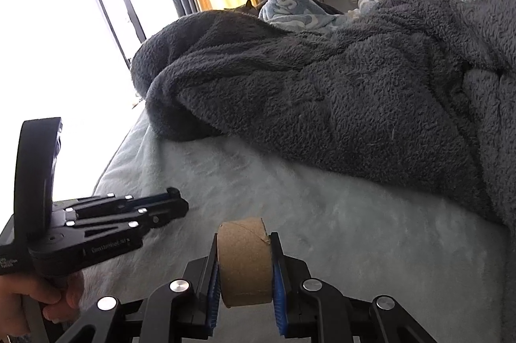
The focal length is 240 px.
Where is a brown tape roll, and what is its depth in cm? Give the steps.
Position in the image: (243, 261)
Edge pixels: (218, 265), (271, 259)
Size in pixels = sqrt((271 - 218)^2 + (265 - 259)^2) = 53 px
Physical size: about 2.2 cm
Distance = focal length * physical size / size in pixels = 240 * 2.2 / 53 = 10.0 cm
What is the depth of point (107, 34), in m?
1.733
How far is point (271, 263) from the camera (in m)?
0.097
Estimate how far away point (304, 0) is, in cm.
52.2
